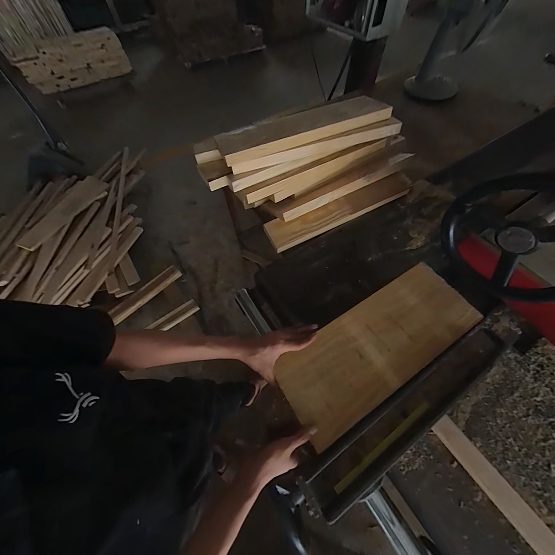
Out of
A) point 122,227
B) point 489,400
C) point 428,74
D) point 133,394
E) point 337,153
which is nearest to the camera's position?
point 133,394

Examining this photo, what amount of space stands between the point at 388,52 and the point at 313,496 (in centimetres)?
169.5

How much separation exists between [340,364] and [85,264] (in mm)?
1498

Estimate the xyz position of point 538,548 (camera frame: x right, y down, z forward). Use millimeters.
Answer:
(429, 445, 390)

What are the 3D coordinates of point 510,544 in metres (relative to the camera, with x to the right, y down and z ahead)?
(0.387, 0.444, 0.395)

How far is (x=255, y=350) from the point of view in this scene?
50.6 cm

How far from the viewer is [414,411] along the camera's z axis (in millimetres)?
481

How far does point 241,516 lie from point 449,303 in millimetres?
606

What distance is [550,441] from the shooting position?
0.462 meters

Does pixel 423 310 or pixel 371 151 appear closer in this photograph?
pixel 423 310

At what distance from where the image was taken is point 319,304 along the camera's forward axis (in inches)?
25.65

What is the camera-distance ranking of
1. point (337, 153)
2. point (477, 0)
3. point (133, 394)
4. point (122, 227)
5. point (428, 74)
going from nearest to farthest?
point (133, 394) → point (337, 153) → point (477, 0) → point (428, 74) → point (122, 227)

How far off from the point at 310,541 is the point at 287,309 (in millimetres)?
1065

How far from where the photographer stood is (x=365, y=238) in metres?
0.731

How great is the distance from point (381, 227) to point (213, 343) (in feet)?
1.985

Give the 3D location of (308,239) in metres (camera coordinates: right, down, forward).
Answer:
(0.094, -0.117, 0.730)

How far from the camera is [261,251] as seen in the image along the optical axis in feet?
4.803

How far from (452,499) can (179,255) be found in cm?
175.5

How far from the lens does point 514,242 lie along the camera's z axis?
430 mm

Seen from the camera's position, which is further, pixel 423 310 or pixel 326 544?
pixel 326 544

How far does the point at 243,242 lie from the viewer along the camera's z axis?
59.07 inches

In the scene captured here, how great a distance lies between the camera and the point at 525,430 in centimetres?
47.2

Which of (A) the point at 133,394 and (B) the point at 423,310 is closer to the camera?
(A) the point at 133,394
